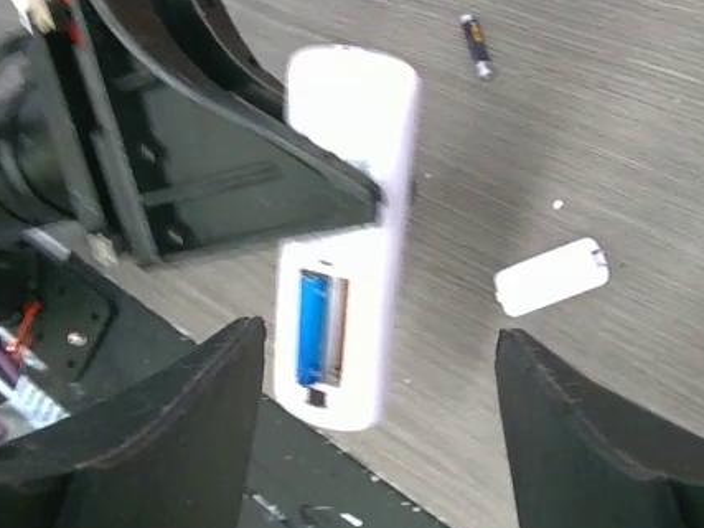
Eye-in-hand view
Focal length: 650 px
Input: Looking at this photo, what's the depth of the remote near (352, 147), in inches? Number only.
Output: 8.2
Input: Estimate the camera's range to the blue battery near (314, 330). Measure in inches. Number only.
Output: 9.3
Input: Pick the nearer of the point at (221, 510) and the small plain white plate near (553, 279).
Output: point at (221, 510)
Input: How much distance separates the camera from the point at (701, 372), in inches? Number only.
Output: 12.5
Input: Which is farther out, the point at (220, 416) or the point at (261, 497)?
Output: point at (261, 497)
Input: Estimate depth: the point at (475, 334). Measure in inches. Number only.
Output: 14.5
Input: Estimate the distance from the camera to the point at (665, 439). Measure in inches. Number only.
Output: 3.2
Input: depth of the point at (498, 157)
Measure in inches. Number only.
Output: 14.7
